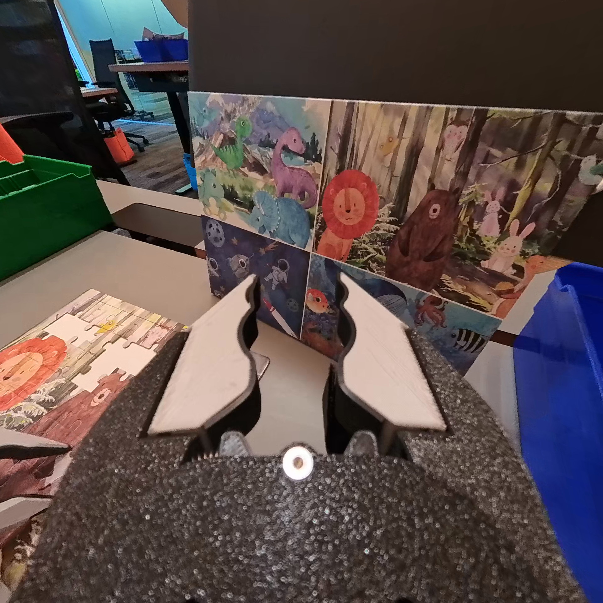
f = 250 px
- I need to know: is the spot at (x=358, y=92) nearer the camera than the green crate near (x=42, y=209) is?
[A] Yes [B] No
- A
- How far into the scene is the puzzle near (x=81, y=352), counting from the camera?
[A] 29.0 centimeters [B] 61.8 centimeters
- A
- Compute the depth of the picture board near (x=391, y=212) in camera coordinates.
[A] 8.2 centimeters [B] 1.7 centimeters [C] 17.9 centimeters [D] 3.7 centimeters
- C
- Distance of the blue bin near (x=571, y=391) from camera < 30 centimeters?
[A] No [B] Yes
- B
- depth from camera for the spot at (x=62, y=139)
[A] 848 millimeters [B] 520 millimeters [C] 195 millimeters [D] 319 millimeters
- A
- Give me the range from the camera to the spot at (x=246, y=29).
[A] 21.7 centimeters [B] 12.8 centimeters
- A
